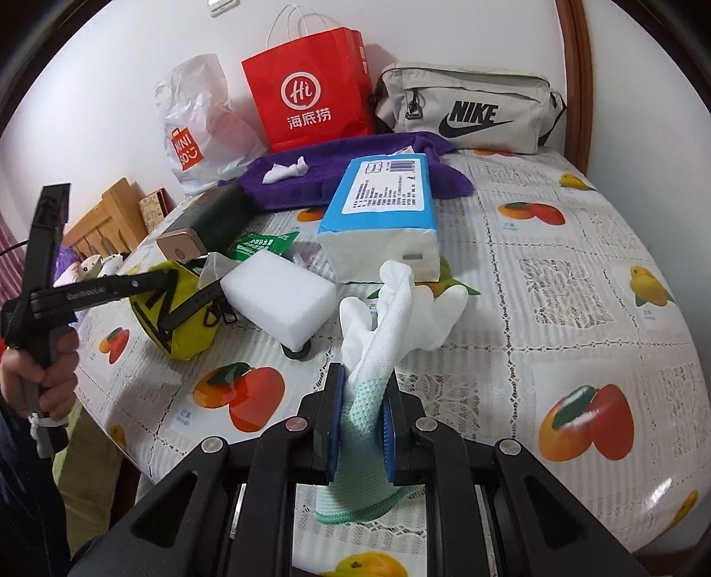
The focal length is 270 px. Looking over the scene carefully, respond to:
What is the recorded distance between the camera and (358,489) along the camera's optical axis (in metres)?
0.08

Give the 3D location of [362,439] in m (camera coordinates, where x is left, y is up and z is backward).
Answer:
(0.000, -0.048, -0.087)

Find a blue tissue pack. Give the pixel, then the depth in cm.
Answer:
(382, 200), 20.9 cm

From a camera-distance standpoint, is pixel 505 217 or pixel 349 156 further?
pixel 349 156

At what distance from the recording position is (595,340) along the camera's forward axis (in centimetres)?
14.7

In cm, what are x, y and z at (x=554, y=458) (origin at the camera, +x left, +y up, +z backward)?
(-11.1, -9.0, -10.8)

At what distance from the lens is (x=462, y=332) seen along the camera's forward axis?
0.593 feet

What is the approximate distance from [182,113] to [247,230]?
37.4 cm

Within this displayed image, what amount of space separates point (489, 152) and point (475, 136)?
0.04 m

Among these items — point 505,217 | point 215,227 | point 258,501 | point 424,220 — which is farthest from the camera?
point 215,227

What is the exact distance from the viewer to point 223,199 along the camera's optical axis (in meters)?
0.30

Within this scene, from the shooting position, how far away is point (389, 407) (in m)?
0.09

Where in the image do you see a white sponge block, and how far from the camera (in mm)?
[280,298], 184 mm

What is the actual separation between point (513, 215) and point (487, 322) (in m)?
0.16

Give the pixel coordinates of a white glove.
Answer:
[400,311]

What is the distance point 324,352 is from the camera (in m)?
0.19

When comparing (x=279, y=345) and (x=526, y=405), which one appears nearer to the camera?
(x=526, y=405)

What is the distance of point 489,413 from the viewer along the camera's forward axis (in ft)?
0.45

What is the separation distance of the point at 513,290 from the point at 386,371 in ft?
0.50

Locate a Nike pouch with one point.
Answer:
(467, 107)

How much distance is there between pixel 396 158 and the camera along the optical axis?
270 millimetres
